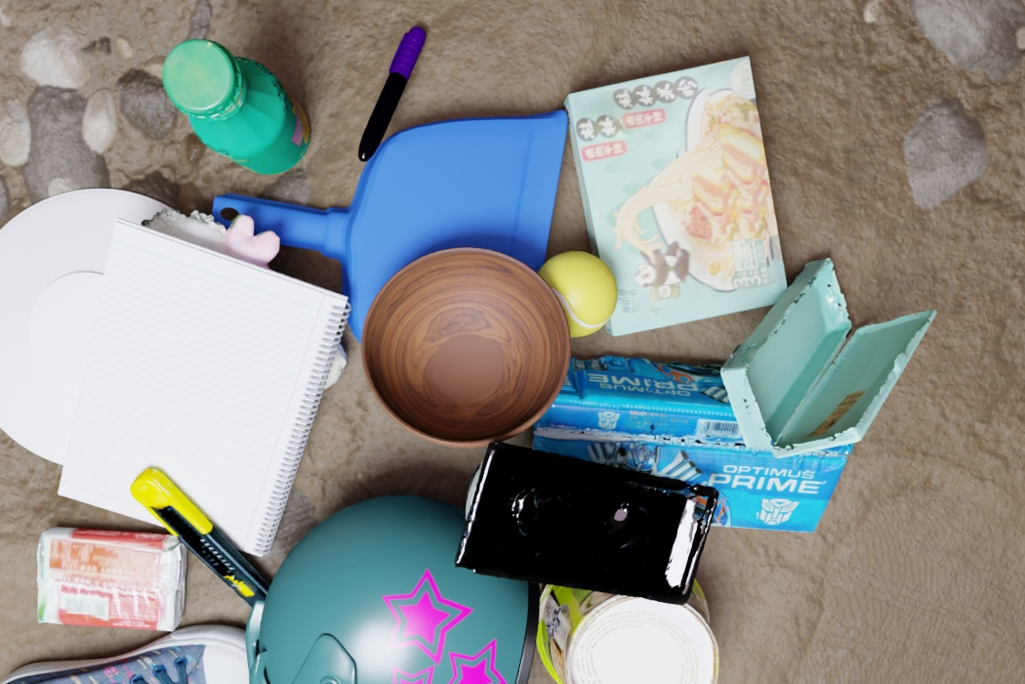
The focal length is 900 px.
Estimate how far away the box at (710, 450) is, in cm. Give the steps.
Edges: (564, 383), (832, 496)
Real size ≈ 23.3 cm
Size in the image = √((832 - 564)² + (496 - 383)²) = 291 px
Depth = focal length × real size / size in the image = 900 × 23.3 / 291 = 72.1 cm
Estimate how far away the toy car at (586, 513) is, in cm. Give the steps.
Edges: (466, 498), (703, 550)
Real size ≈ 17.6 cm
Size in the image = √((703 - 466)² + (550 - 498)²) = 243 px
Depth = focal length × real size / size in the image = 900 × 17.6 / 243 = 65.2 cm
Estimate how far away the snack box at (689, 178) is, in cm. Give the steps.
Edges: (658, 74), (702, 320)
Real size ≈ 19.8 cm
Size in the image = √((702 - 658)² + (320 - 74)²) = 250 px
Depth = focal length × real size / size in the image = 900 × 19.8 / 250 = 71.3 cm
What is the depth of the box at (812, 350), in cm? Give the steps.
Edges: (839, 287), (744, 445)
Real size ≈ 13.3 cm
Size in the image = √((839 - 744)² + (445 - 287)²) = 184 px
Depth = focal length × real size / size in the image = 900 × 13.3 / 184 = 65.1 cm
